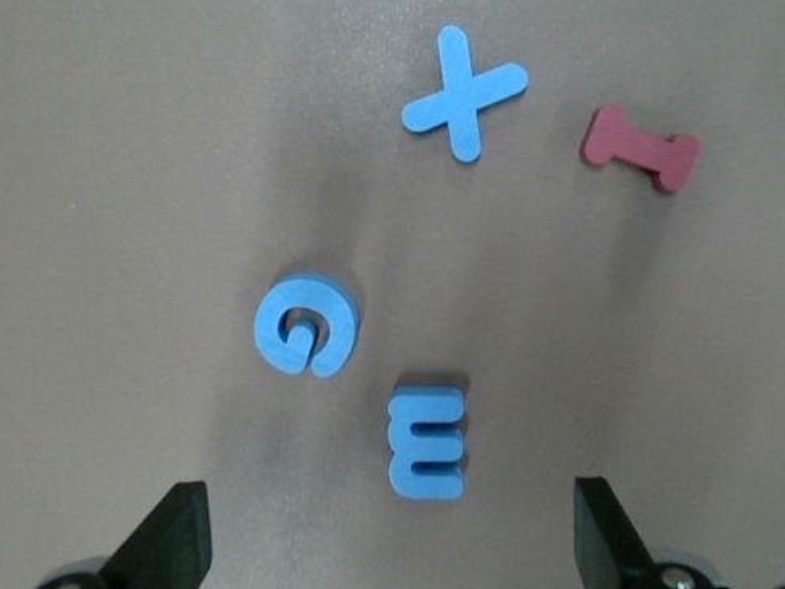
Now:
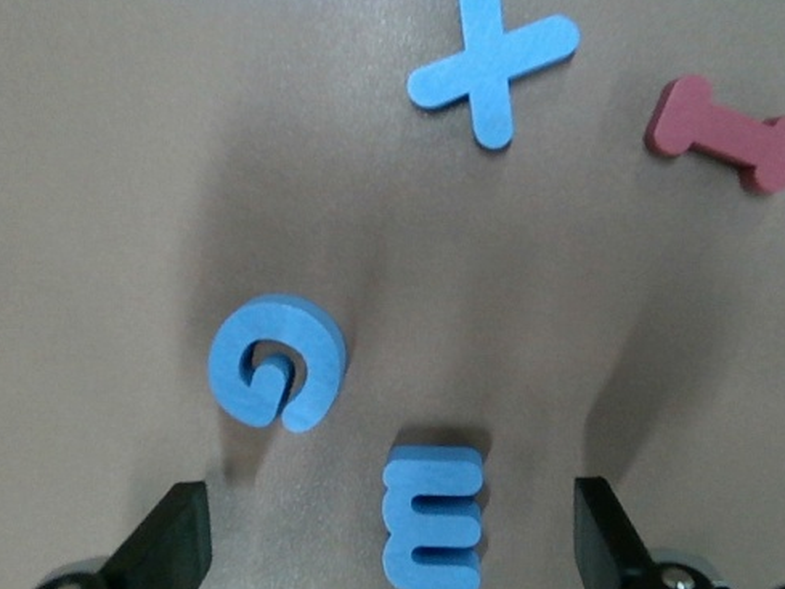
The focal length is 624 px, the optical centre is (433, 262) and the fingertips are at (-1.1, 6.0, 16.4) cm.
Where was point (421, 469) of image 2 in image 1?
[417, 403]
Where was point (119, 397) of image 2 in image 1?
[185, 354]
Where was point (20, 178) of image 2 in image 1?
[104, 187]
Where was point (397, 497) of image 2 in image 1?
[398, 425]
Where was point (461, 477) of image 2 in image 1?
[448, 408]
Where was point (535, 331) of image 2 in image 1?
[502, 298]
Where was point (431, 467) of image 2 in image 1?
[424, 401]
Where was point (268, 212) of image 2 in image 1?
[297, 211]
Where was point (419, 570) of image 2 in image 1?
[417, 480]
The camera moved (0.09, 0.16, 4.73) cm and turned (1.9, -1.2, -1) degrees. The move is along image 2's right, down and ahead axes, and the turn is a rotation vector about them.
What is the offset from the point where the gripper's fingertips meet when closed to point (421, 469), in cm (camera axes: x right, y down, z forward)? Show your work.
Same point in image 1: (417, 403)
Lens distortion: small
With the camera's turn undone = (417, 403) rotated by (-1.9, 1.2, 1) degrees = (427, 425)
Disparity in y = 425 - 469 = -44 px
Pixels from centre = 425 - 262 = 163 px
Depth = (focal length · move down - pixels from centre · move ahead) / disparity = (624 · 0.16 - 163 · 4.73) / (-44) = (99.84 - 770.99) / (-44) = -671.15 / (-44) = 15.3 cm
Right of the camera = (x - centre x) · depth / focal length = (421 - 433) · 15.3 / 624 = -0.3 cm
Down from the camera = (y - centre y) · depth / focal length = (469 - 262) · 15.3 / 624 = 5.1 cm
Offset = (right, down, depth) - fingertips = (-0.3, 5.1, 15.3) - (-1.1, 6.0, 16.4) = (0.8, -0.9, -1.1) cm
If I closed now, would that point be between the fingertips? maybe
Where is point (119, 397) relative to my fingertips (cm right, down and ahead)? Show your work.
Same point in image 1: (185, 354)
Lens distortion: small
With the camera's turn undone = (185, 354) rotated by (-1.9, 1.2, 1) degrees = (197, 370)
Disparity in x = 197 - 119 = 78 px
Pixels from centre = 197 - 433 = -236 px
Depth = (focal length · move right - pixels from centre · move ahead) / disparity = (624 · 0.09 - (-236) · 4.73) / 78 = (56.16 - (-1116.28)) / 78 = 1172.44 / 78 = 15.0 cm
Right of the camera = (x - centre x) · depth / focal length = (119 - 433) · 15.0 / 624 = -7.5 cm
Down from the camera = (y - centre y) · depth / focal length = (397 - 262) · 15.0 / 624 = 3.2 cm
Offset = (right, down, depth) - fingertips = (-7.5, 3.2, 15.0) - (-1.1, 6.0, 16.4) = (-6.4, -2.8, -1.4) cm
If I closed now, would that point be between the fingertips? no
